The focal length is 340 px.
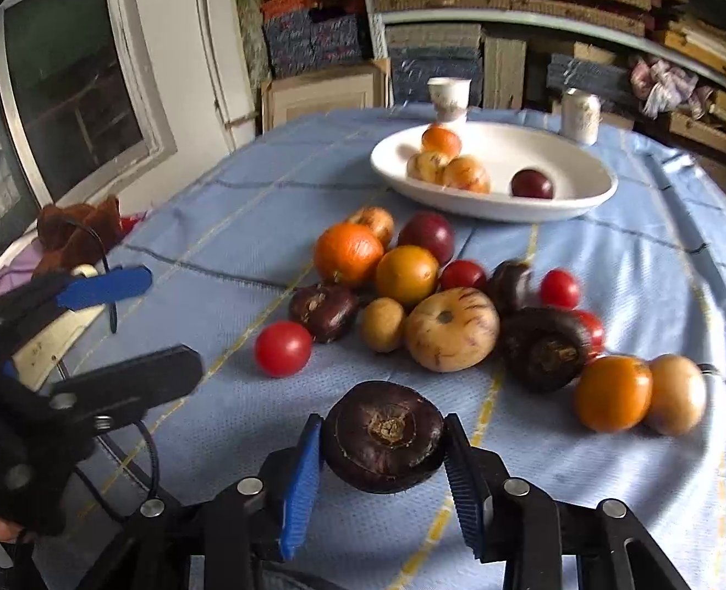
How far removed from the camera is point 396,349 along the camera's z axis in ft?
0.60

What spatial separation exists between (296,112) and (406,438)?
1.62 metres

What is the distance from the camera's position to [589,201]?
0.22 metres

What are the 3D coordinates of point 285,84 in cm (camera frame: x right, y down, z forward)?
(-38.1, -102.3, 138.0)

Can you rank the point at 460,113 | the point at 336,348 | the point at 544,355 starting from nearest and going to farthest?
the point at 544,355 < the point at 336,348 < the point at 460,113

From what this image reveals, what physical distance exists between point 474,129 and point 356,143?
0.18m

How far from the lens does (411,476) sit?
95 mm

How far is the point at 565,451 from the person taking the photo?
0.12 m

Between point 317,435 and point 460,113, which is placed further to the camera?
point 460,113

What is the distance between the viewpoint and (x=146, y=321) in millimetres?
250

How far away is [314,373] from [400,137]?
31.7cm

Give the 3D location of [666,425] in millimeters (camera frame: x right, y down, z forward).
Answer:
(148, 58, 105)

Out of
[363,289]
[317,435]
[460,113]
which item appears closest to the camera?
[317,435]

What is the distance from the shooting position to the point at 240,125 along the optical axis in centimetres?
145.1

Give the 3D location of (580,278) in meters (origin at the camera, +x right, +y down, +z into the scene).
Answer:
(0.154, -0.016, 0.206)

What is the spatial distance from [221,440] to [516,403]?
0.15 m

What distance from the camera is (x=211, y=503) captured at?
0.06m

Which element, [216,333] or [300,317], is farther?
[216,333]

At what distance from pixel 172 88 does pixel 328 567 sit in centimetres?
159.8

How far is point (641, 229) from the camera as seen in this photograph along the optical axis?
0.24 m

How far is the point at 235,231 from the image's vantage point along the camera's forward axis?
0.33m

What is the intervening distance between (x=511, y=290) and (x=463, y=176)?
0.12 m

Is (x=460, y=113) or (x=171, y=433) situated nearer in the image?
(x=171, y=433)
